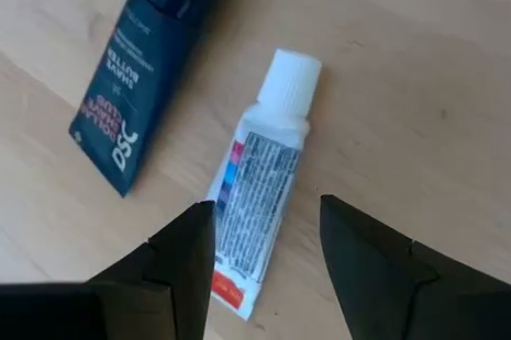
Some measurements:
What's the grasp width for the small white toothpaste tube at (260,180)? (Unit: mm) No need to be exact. 26
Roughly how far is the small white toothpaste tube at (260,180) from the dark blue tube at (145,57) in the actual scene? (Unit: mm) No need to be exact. 61
